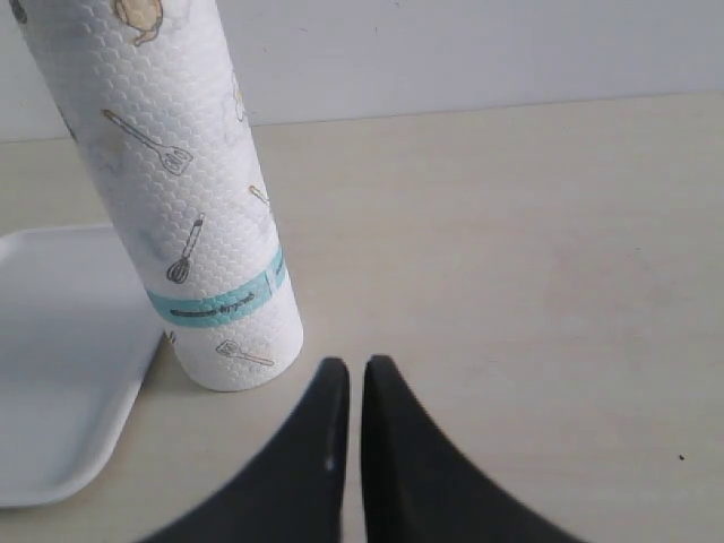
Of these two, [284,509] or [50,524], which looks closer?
[284,509]

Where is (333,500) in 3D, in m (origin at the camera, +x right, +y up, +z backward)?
(-0.003, -0.032, -0.070)

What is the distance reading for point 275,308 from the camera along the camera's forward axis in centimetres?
32.8

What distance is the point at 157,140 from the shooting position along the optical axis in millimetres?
243

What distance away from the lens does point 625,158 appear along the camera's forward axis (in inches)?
20.87

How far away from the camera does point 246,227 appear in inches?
11.40

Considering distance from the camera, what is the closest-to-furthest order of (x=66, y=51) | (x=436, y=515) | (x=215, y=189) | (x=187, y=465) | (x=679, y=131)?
1. (x=436, y=515)
2. (x=66, y=51)
3. (x=215, y=189)
4. (x=187, y=465)
5. (x=679, y=131)

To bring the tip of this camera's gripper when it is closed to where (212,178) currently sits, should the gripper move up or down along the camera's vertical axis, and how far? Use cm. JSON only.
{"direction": "up", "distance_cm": 6.5}

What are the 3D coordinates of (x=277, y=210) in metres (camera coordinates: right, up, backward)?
(-0.077, 0.034, -0.516)

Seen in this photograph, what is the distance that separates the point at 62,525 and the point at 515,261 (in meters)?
0.327

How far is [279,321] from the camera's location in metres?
0.337

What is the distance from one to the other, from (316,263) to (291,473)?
14.67 inches

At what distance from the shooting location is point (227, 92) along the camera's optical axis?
0.851 feet

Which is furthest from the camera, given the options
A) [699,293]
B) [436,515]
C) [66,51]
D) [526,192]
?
[526,192]

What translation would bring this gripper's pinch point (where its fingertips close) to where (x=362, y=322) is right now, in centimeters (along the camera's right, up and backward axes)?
(0.2, -2.0, -26.3)

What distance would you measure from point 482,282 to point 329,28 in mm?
356

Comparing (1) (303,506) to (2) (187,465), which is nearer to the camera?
(1) (303,506)

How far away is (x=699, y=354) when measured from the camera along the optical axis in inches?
13.11

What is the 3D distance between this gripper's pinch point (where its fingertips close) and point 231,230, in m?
0.181

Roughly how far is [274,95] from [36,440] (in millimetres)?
450

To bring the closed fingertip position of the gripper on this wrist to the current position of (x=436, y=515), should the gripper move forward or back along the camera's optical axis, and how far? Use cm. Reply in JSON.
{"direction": "back", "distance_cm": 5.6}

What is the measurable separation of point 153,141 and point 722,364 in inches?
13.00

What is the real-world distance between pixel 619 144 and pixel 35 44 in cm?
50.9

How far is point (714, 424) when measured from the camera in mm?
295

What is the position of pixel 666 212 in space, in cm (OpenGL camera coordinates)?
(24.7, 2.9, -45.4)

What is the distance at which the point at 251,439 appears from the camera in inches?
12.42
